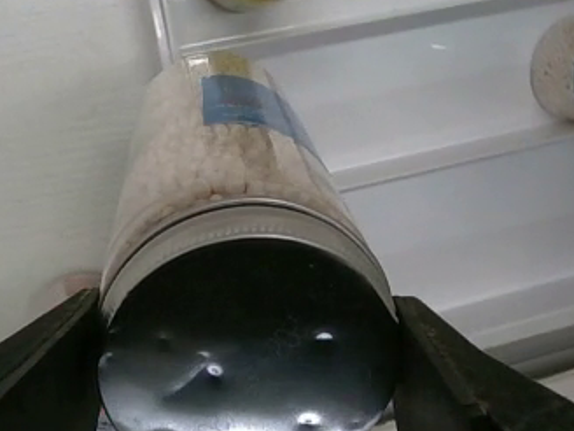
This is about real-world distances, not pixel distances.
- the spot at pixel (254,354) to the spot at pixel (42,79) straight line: 26.2 cm
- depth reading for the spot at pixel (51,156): 35.3 cm
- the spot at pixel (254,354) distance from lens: 12.7 cm
